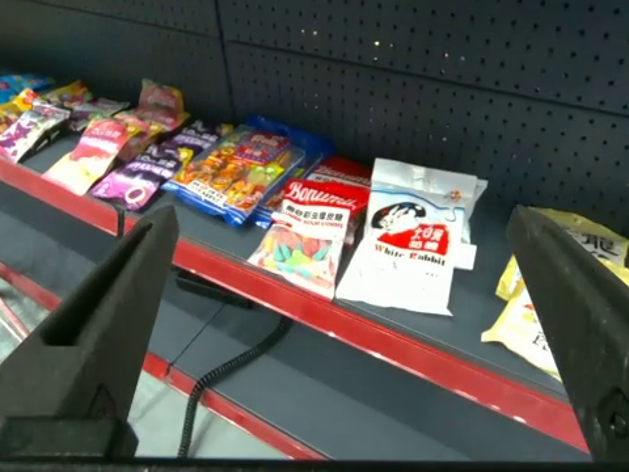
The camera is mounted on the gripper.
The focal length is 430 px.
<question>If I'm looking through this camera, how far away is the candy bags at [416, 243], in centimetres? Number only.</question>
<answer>54.1</answer>
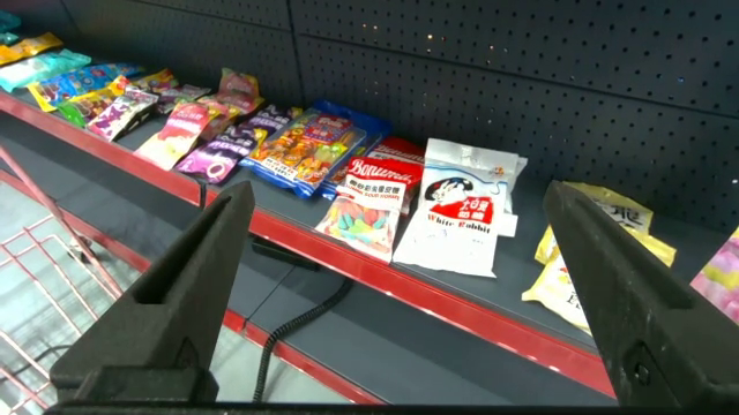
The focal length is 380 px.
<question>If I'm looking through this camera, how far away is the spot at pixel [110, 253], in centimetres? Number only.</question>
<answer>120.4</answer>
